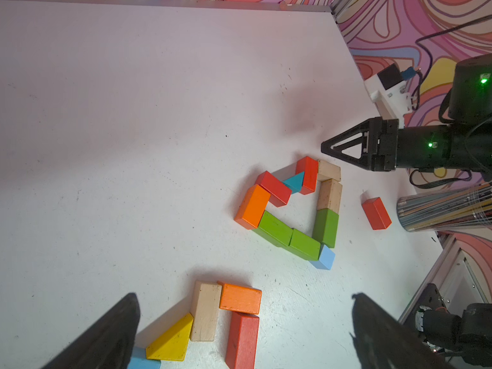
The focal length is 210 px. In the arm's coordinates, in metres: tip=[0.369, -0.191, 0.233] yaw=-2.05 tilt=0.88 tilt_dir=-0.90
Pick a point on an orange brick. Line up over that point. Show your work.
Orange brick: pixel (240, 299)
Where the gripper would land: (168, 274)
Gap right in the image ≈ 0.090 m
Gap up in the image ≈ -0.031 m
Image right, in the arm's axes = (cos(yaw), sin(yaw)) = (cos(-2.05), sin(-2.05)) = (-0.461, -0.887)
Image up, in the arm's axes = (-sin(yaw), cos(yaw)) = (0.887, -0.461)
Move = gap right × image right + gap up × image up = 0.090 × (-0.461, -0.887) + (-0.031) × (0.887, -0.461) = (-0.069, -0.066) m
Target = tip + move = (0.369, -0.191) + (-0.069, -0.066) = (0.300, -0.257) m
Distance to move = √((-0.069)² + (-0.066)²) = 0.095 m
Lined up already (within 0.02 m)? 0.095 ≥ 0.02, so no
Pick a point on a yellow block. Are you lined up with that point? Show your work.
Yellow block: pixel (168, 348)
Where the gripper would land: (168, 274)
Gap right in the image ≈ 0.002 m
Gap up in the image ≈ -0.071 m
Image right, in the arm's axes = (cos(yaw), sin(yaw)) = (cos(-2.05), sin(-2.05)) = (-0.461, -0.887)
Image up, in the arm's axes = (-sin(yaw), cos(yaw)) = (0.887, -0.461)
Move = gap right × image right + gap up × image up = 0.002 × (-0.461, -0.887) + (-0.071) × (0.887, -0.461) = (-0.064, 0.031) m
Target = tip + move = (0.369, -0.191) + (-0.064, 0.031) = (0.305, -0.160) m
Distance to move = √((-0.064)² + 0.031²) = 0.071 m
Lined up (within 0.02 m)? 0.071 ≥ 0.02, so no
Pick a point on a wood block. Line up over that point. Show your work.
Wood block: pixel (206, 295)
Where the gripper would land: (168, 274)
Gap right in the image ≈ 0.044 m
Gap up in the image ≈ -0.023 m
Image right, in the arm's axes = (cos(yaw), sin(yaw)) = (cos(-2.05), sin(-2.05)) = (-0.461, -0.887)
Image up, in the arm's axes = (-sin(yaw), cos(yaw)) = (0.887, -0.461)
Move = gap right × image right + gap up × image up = 0.044 × (-0.461, -0.887) + (-0.023) × (0.887, -0.461) = (-0.041, -0.028) m
Target = tip + move = (0.369, -0.191) + (-0.041, -0.028) = (0.328, -0.219) m
Distance to move = √((-0.041)² + (-0.028)²) = 0.050 m
Lined up already (within 0.02 m)? 0.050 ≥ 0.02, so no
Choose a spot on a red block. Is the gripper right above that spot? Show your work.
Red block: pixel (240, 357)
Where the gripper would land: (168, 274)
Gap right in the image ≈ 0.092 m
Gap up in the image ≈ -0.094 m
Image right, in the arm's axes = (cos(yaw), sin(yaw)) = (cos(-2.05), sin(-2.05)) = (-0.461, -0.887)
Image up, in the arm's axes = (-sin(yaw), cos(yaw)) = (0.887, -0.461)
Move = gap right × image right + gap up × image up = 0.092 × (-0.461, -0.887) + (-0.094) × (0.887, -0.461) = (-0.126, -0.038) m
Target = tip + move = (0.369, -0.191) + (-0.126, -0.038) = (0.243, -0.229) m
Distance to move = √((-0.126)² + (-0.038)²) = 0.132 m
Lined up (within 0.02 m)? 0.132 ≥ 0.02, so no
